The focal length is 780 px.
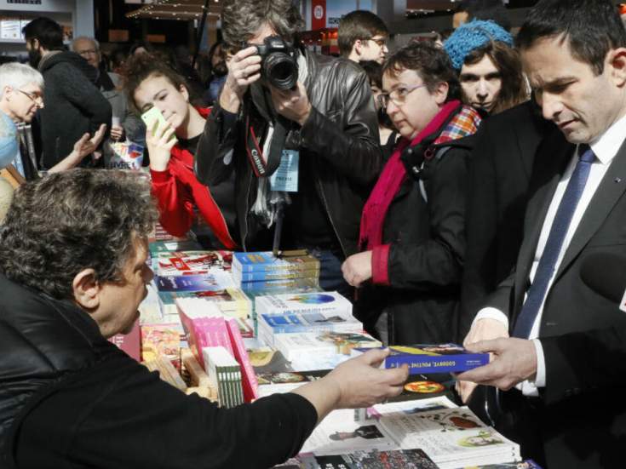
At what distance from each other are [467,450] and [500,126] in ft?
3.61

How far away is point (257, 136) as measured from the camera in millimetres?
2934

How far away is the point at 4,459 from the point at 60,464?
11 centimetres

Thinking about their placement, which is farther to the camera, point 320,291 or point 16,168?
point 16,168

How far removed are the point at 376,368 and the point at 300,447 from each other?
288 millimetres

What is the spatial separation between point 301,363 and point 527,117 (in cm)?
100

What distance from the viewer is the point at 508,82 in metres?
3.00

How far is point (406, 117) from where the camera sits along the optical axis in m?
2.80

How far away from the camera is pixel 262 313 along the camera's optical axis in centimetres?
250

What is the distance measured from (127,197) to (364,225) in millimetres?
1450

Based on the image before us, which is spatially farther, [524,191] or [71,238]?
[524,191]

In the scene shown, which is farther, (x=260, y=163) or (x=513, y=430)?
(x=260, y=163)

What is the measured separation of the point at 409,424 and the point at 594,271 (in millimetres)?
617

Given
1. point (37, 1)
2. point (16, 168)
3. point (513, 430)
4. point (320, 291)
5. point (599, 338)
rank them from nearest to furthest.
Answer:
1. point (599, 338)
2. point (513, 430)
3. point (320, 291)
4. point (16, 168)
5. point (37, 1)

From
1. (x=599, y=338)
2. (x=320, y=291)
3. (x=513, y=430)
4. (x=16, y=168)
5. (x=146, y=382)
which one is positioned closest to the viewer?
(x=146, y=382)

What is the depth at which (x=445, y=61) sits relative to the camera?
2800 millimetres

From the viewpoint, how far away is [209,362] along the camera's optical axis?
2.03m

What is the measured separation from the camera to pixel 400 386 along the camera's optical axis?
1.73 m

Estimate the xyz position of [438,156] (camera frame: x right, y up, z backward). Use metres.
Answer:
(0.42, 0.26, -2.63)

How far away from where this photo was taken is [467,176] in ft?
8.48

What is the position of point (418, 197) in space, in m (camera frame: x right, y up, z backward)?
(0.37, 0.13, -2.72)

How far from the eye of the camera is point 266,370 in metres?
2.16

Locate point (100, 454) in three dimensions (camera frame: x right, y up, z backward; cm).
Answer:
(-35, -37, -131)
